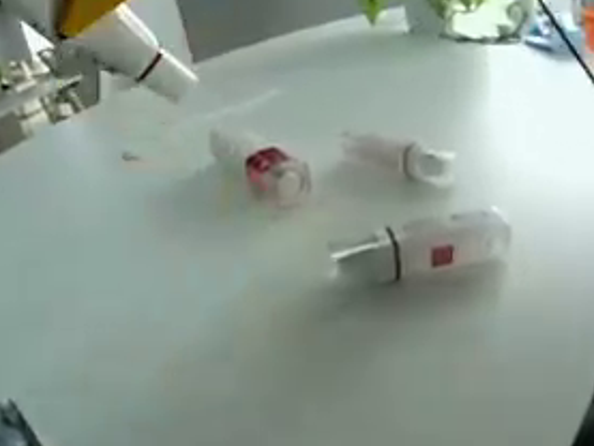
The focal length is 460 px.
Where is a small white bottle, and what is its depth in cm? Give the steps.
Pixel: (464, 241)
Edges: (417, 222), (426, 275)
Apparent span = sqrt((426 - 417)^2 + (275 - 222)^2) = 54 px
Real span ≈ 3.3 cm
Distance from the camera = focal length * real span / apparent span = 460 * 3.3 / 54 = 28.1 cm
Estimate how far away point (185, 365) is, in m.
0.262
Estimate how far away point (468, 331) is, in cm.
22.9
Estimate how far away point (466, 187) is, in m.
0.344
